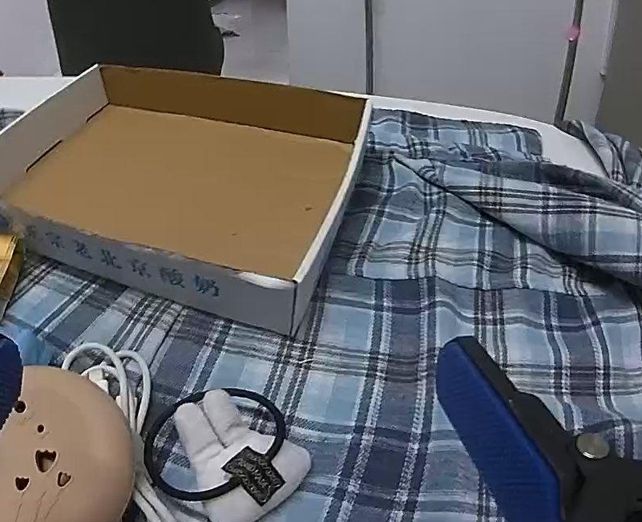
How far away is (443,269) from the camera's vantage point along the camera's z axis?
10.94 inches

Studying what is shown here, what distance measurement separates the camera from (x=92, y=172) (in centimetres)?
32.7

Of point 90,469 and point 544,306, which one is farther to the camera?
point 544,306

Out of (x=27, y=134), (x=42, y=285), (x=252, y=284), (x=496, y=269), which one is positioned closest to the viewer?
(x=252, y=284)

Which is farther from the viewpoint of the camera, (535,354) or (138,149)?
(138,149)

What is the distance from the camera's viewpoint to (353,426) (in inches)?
8.14

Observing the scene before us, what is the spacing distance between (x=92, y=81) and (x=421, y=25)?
1118 mm

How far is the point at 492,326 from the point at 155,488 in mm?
180

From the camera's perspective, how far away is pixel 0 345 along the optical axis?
8.8 cm

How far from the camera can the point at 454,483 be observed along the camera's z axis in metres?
0.184

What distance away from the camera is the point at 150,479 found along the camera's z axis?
16.6 cm

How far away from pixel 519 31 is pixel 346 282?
1.220 meters

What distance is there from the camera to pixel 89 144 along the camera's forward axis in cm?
35.1

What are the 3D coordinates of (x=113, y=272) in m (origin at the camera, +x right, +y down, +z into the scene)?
(-0.110, 0.008, 0.247)

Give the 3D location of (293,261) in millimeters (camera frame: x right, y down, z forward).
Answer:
(-15, 0, 276)

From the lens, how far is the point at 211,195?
316 mm

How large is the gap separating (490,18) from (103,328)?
4.264ft

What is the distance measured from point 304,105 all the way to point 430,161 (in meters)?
0.103

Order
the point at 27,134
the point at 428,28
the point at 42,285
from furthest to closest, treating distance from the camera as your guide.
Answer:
1. the point at 428,28
2. the point at 27,134
3. the point at 42,285

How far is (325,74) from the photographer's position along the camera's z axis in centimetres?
142.9

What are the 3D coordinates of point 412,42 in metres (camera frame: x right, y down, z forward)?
(0.279, -0.601, 1.286)

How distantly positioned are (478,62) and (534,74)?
0.168 metres

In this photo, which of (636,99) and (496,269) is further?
(636,99)
